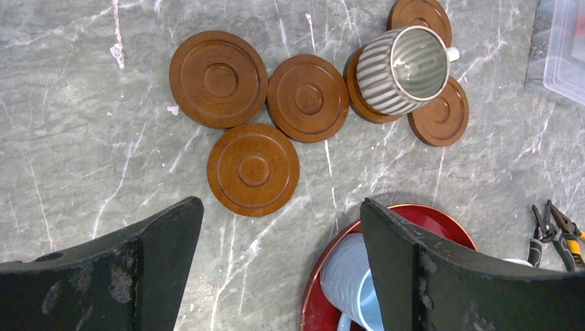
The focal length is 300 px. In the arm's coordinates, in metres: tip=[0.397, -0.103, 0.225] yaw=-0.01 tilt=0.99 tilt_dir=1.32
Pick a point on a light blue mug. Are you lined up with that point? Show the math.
Light blue mug: at (346, 274)
Going straight down, the gripper lands at: (226, 192)
Error right in the image ≈ 0.125 m
Error up in the image ≈ -0.087 m
Image right, in the arm's axes = (cos(yaw), sin(yaw)) = (cos(-0.01), sin(-0.01)) = (1.000, -0.010)
Image up, in the arm's axes = (-sin(yaw), cos(yaw)) = (0.010, 1.000)
Move = error right * image right + error up * image up = 0.125 * (1.000, -0.010) + (-0.087) * (0.010, 1.000) = (0.124, -0.088) m
Goal = tip + move = (0.397, -0.103) + (0.124, -0.088) = (0.521, -0.191) m
Length of the move = sqrt(0.124^2 + (-0.088)^2) = 0.152 m
Lined up (within 0.02 m)? 0.152 >= 0.02, so no
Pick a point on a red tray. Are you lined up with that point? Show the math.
Red tray: at (319, 314)
Going straight down, the gripper lands at: (226, 192)
Error right in the image ≈ 0.119 m
Error up in the image ≈ -0.152 m
Image right, in the arm's axes = (cos(yaw), sin(yaw)) = (cos(-0.01), sin(-0.01)) = (1.000, -0.010)
Image up, in the arm's axes = (-sin(yaw), cos(yaw)) = (0.010, 1.000)
Move = error right * image right + error up * image up = 0.119 * (1.000, -0.010) + (-0.152) * (0.010, 1.000) = (0.117, -0.153) m
Goal = tip + move = (0.397, -0.103) + (0.117, -0.153) = (0.514, -0.256) m
Length of the move = sqrt(0.117^2 + (-0.153)^2) = 0.193 m
Lined up (within 0.02 m)? 0.193 >= 0.02, so no
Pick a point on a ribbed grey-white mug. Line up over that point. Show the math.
Ribbed grey-white mug: at (407, 58)
Going straight down, the gripper lands at: (226, 192)
Error right in the image ≈ 0.214 m
Error up in the image ≈ 0.172 m
Image right, in the arm's axes = (cos(yaw), sin(yaw)) = (cos(-0.01), sin(-0.01)) = (1.000, -0.010)
Image up, in the arm's axes = (-sin(yaw), cos(yaw)) = (0.010, 1.000)
Move = error right * image right + error up * image up = 0.214 * (1.000, -0.010) + 0.172 * (0.010, 1.000) = (0.216, 0.170) m
Goal = tip + move = (0.397, -0.103) + (0.216, 0.170) = (0.613, 0.067) m
Length of the move = sqrt(0.216^2 + 0.170^2) = 0.275 m
Lined up to begin with (within 0.02 m)? 0.275 >= 0.02, so no
